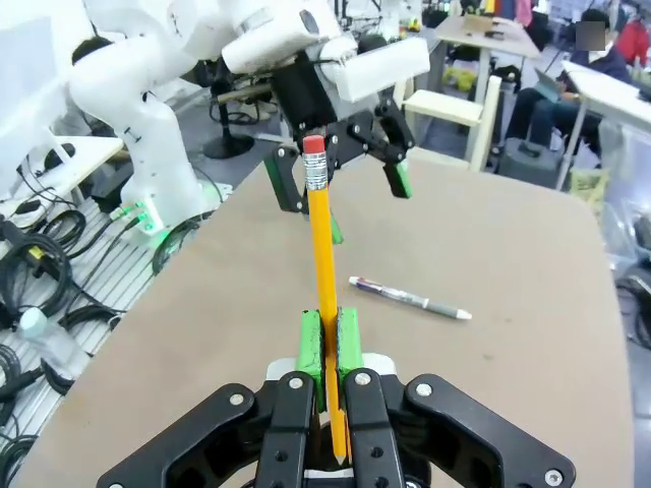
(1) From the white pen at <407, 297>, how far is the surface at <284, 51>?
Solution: around 275mm
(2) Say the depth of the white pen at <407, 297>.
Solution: around 394mm
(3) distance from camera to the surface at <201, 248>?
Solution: around 477mm
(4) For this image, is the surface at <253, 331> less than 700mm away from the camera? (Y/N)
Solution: Y
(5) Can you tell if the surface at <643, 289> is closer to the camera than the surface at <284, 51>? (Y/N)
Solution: N
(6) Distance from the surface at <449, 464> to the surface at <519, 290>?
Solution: around 372mm
